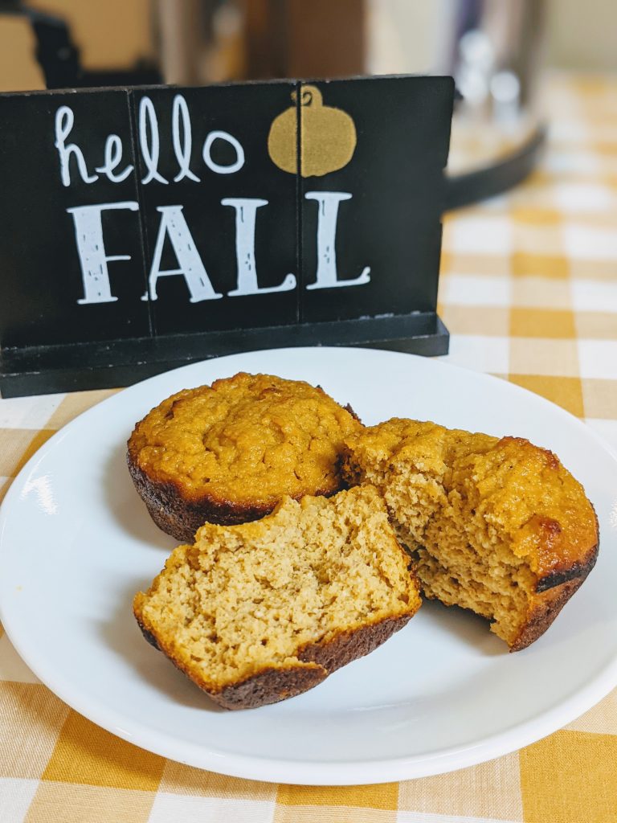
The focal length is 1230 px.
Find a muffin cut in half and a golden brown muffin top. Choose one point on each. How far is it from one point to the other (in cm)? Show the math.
Muffin cut in half: at (281, 596), depth: about 30.6 cm
Golden brown muffin top: at (491, 485), depth: about 31.3 cm
Gap in the image plane: about 6.0 cm
Depth gap = 31.3 - 30.6 = 0.7 cm
Distance = sqrt(gap in the image plane^2 + depth gap^2) = sqrt(6.0^2 + 0.7^2) = 6.0 cm
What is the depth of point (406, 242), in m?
0.43
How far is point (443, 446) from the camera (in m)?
0.33
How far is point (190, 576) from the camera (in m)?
0.31
